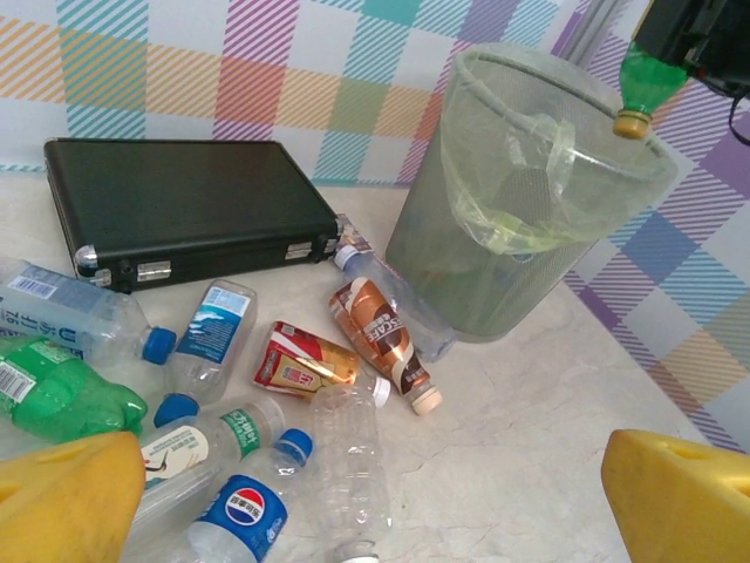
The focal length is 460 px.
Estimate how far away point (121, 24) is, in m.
0.512
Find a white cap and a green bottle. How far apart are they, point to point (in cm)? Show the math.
White cap: pixel (347, 251), depth ≈ 59.4 cm
Green bottle: pixel (649, 81), depth ≈ 42.4 cm
Difference in the image plane ≈ 32.4 cm
Depth difference = 59.4 - 42.4 = 17.0 cm
Distance = sqrt(difference in the image plane^2 + depth difference^2) = sqrt(32.4^2 + 17.0^2) = 36.6 cm
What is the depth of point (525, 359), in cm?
62.1
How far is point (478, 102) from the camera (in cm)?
43.0
